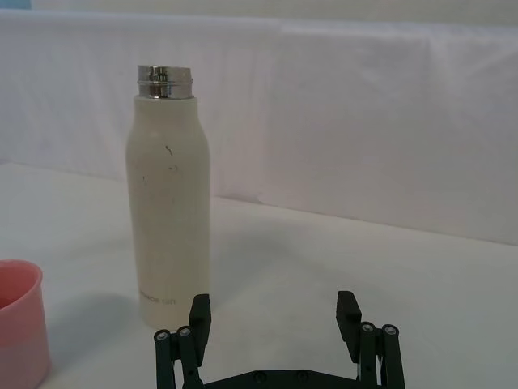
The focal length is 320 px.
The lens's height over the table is 22.5 cm.
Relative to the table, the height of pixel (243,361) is 0.0 cm.
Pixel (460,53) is 26.0 cm above the table.
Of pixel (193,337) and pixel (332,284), pixel (332,284) is lower.
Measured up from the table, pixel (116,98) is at 16.5 cm.
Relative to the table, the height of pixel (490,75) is 23.6 cm.
